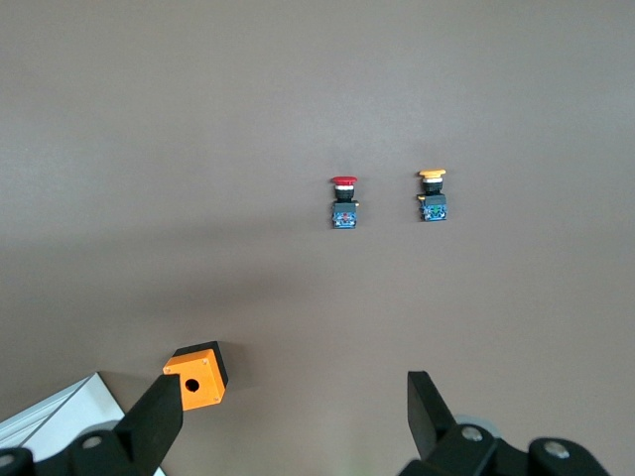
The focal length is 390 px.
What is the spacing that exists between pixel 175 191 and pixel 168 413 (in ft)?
1.66

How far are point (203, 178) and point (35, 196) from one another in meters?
0.27

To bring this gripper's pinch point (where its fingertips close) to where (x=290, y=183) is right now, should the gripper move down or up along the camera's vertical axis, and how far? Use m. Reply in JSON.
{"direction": "up", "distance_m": 0.146}

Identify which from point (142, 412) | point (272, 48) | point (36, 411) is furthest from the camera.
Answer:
point (36, 411)

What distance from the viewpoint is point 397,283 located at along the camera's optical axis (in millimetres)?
627

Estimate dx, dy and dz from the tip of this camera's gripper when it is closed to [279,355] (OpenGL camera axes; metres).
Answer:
(-0.057, -0.135, -0.480)

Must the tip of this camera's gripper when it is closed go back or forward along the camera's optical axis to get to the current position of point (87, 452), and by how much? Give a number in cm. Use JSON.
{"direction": "back", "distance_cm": 6.5}

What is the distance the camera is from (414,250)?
0.62 metres

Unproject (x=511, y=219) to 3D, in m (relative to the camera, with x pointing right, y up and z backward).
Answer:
(0.308, 0.032, -0.613)

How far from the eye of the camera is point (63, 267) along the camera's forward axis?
61.0 cm

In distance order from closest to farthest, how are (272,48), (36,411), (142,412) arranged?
(142,412)
(272,48)
(36,411)

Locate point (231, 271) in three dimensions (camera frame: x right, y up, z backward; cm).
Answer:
(-14.2, -5.1, -61.8)

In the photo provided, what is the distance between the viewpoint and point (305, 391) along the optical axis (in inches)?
25.86

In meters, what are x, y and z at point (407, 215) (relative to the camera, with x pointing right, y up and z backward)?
(0.138, 0.038, -0.608)

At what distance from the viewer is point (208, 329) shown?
63.3 cm

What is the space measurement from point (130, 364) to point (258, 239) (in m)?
0.31

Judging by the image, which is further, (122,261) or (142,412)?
(122,261)

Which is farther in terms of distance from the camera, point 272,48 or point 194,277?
point 194,277

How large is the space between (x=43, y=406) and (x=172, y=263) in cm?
30.8

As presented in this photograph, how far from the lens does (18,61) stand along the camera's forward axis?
0.56 m

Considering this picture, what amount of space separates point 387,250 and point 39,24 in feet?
2.00

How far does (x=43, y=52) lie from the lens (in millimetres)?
555

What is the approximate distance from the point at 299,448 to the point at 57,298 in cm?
48.0

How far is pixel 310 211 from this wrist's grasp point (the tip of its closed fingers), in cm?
45.2

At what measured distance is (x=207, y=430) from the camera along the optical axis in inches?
26.19

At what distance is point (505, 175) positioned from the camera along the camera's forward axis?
0.60 m
